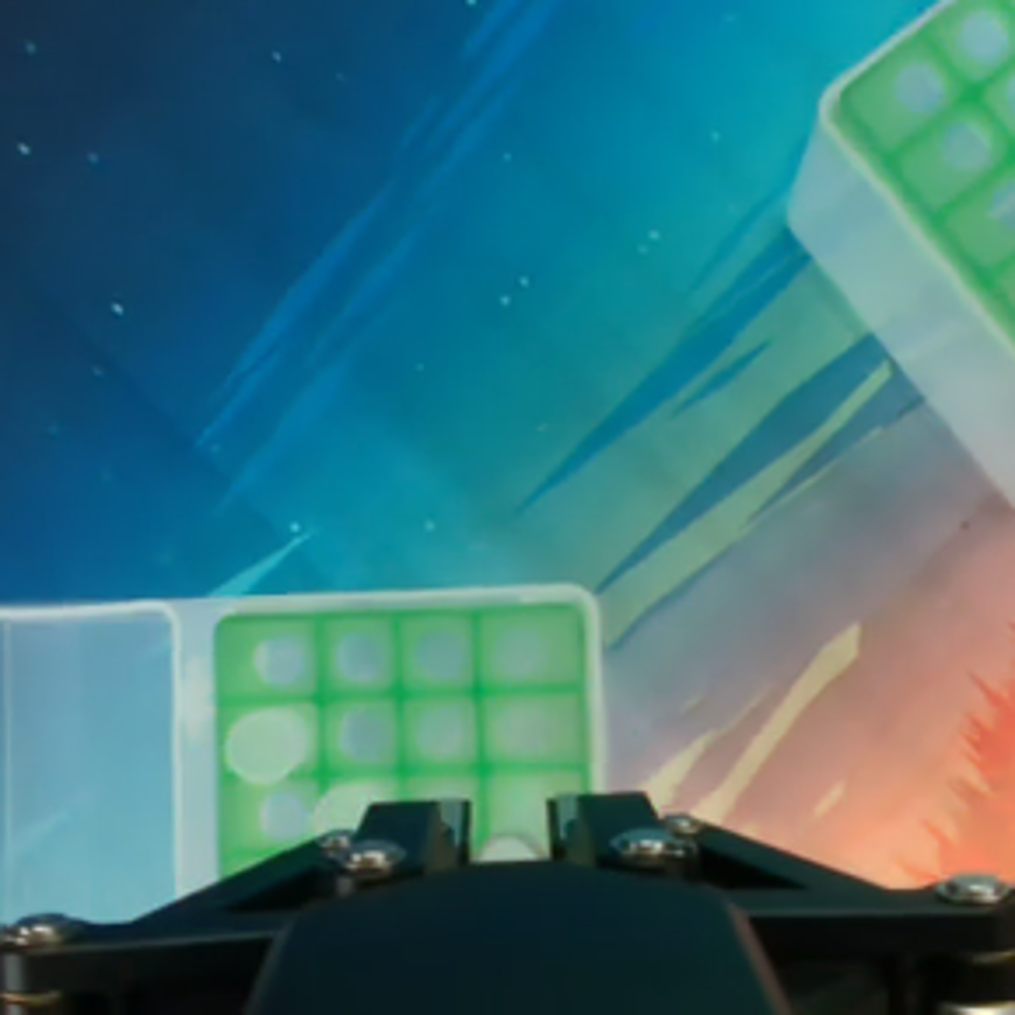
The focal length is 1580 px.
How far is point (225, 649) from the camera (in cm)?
35.1
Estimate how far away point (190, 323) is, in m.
0.494
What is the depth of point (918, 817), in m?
0.472
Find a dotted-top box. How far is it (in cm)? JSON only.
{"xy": [414, 701], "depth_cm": 34.9}
